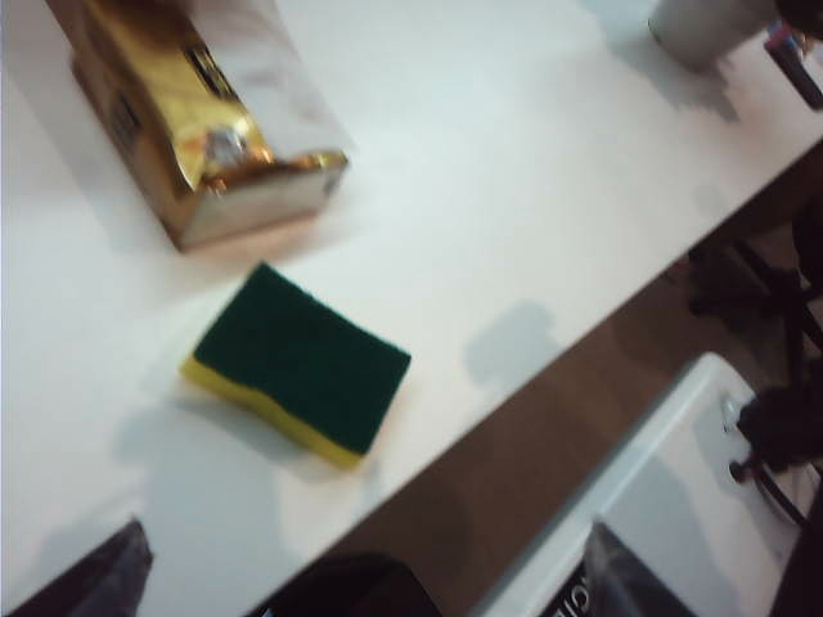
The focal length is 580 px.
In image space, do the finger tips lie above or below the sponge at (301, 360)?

Below

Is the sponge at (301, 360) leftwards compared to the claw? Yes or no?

Yes

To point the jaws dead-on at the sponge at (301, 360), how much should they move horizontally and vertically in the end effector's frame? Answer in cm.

left by 5.5, down by 8.9

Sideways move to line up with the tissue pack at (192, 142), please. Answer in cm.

left by 10.9

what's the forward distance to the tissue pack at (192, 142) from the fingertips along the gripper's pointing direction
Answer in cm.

23.3

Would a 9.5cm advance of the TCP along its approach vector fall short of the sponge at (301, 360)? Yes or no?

Yes

